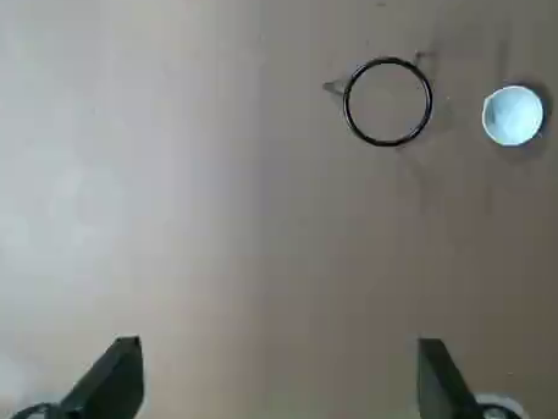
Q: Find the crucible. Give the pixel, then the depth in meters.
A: <514, 115>, 0.52 meters
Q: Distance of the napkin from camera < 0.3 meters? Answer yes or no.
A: I don't see the napkin anywhere in the frame.
